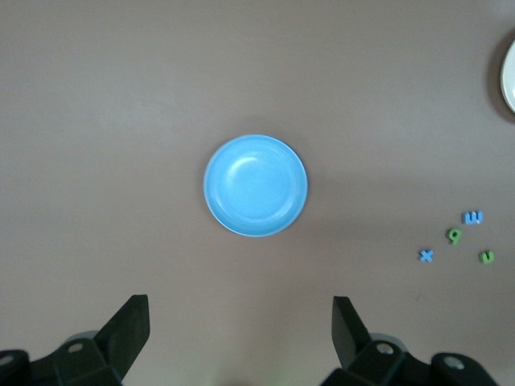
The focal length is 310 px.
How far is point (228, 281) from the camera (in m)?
0.663
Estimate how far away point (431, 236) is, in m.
0.661
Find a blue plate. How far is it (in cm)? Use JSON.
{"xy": [256, 186], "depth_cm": 62.6}
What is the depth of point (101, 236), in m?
0.638
